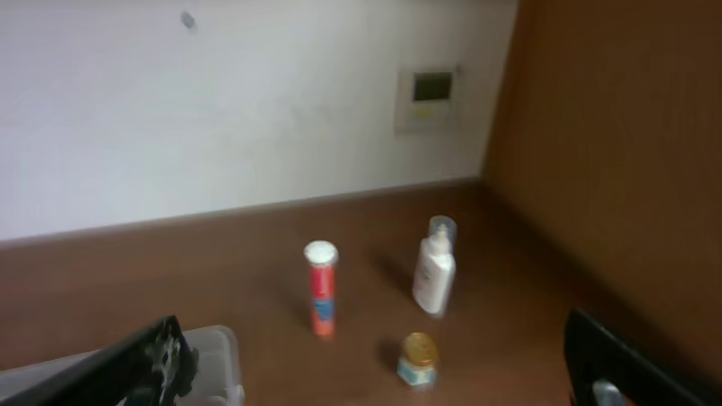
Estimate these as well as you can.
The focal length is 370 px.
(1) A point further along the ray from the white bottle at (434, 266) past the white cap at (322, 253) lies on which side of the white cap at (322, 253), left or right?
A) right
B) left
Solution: B
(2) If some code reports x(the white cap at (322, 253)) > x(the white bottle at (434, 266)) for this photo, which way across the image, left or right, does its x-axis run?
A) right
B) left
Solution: B
